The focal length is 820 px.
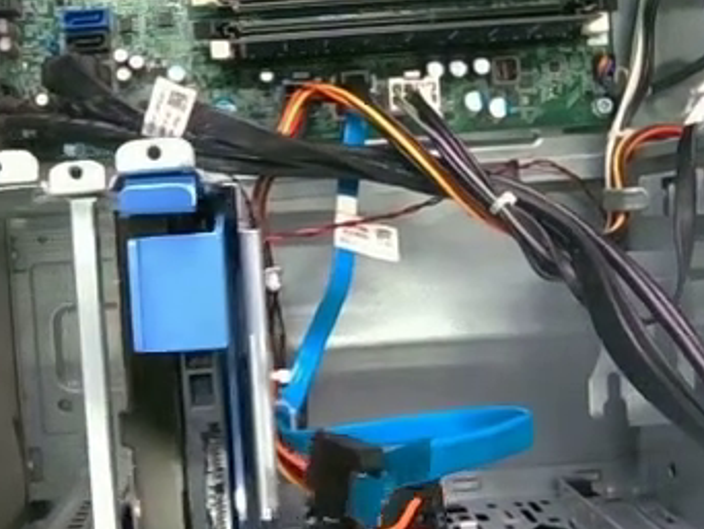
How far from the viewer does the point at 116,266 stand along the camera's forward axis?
0.615 feet

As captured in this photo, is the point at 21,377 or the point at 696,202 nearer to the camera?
the point at 696,202

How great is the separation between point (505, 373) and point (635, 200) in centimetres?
9.2

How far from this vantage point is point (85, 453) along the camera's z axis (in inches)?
12.96

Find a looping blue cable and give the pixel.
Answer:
[414, 445]

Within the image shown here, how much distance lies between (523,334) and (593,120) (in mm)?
92

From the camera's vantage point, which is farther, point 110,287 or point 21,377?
point 21,377

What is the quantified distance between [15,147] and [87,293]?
0.148 metres

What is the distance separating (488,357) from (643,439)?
67mm

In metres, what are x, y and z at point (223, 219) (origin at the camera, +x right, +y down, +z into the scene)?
(-0.031, -0.011, 0.193)

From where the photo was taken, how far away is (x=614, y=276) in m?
0.258

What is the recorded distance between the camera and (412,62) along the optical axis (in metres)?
0.319

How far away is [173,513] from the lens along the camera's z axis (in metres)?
0.189

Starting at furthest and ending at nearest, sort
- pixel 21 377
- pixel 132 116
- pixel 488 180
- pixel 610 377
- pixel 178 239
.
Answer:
pixel 21 377 → pixel 610 377 → pixel 488 180 → pixel 132 116 → pixel 178 239

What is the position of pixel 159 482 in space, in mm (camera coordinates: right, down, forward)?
(-45, 51, 188)

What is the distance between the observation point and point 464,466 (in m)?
0.179

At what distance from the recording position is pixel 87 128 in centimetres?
26.0

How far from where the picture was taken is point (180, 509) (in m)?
0.189
